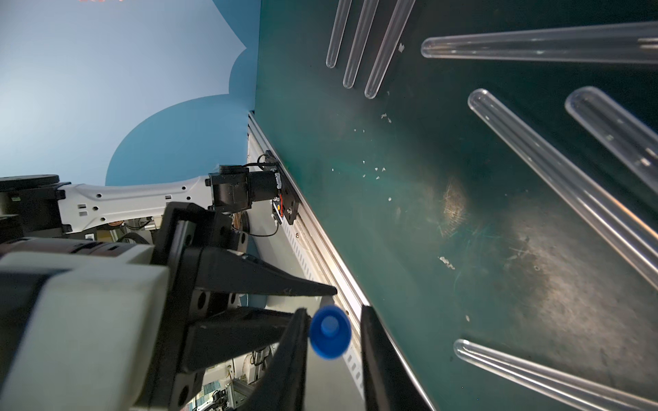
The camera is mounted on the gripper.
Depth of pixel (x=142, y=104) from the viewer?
~58.1 cm
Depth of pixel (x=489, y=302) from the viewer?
~17.6 cm
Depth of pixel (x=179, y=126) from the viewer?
~64.5 cm
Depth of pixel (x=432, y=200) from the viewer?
~20.9 cm
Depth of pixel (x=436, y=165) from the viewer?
~20.2 cm
